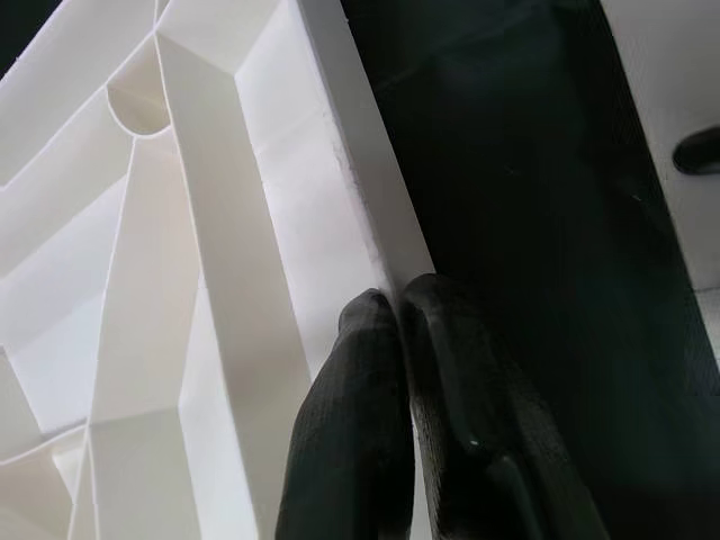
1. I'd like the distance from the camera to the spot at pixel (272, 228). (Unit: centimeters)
About 16.0 centimeters.
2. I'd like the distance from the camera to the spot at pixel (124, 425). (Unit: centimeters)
About 17.0 centimeters.
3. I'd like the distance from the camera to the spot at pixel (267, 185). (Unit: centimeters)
About 16.2 centimeters.
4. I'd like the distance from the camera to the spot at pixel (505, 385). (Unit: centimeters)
About 6.0 centimeters.
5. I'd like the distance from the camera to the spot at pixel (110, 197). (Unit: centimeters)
About 19.9 centimeters.
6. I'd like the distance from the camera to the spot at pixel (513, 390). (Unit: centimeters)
About 6.0 centimeters.
